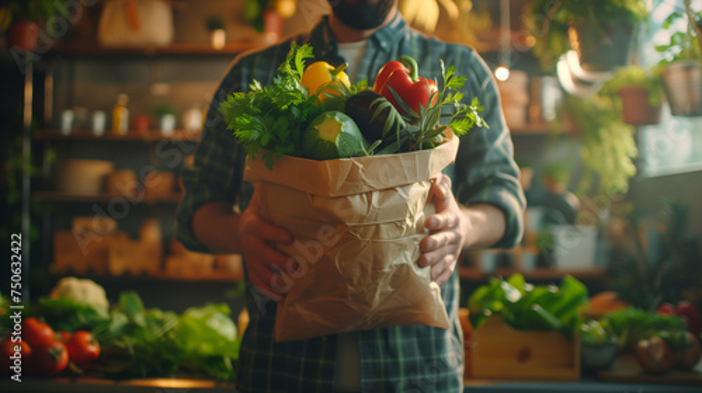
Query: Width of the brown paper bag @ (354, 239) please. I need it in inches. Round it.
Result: 10
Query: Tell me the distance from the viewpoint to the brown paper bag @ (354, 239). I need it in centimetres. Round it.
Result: 115
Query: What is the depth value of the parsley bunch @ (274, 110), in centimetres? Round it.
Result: 116
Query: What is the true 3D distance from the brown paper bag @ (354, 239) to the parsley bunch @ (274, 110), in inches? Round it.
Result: 9
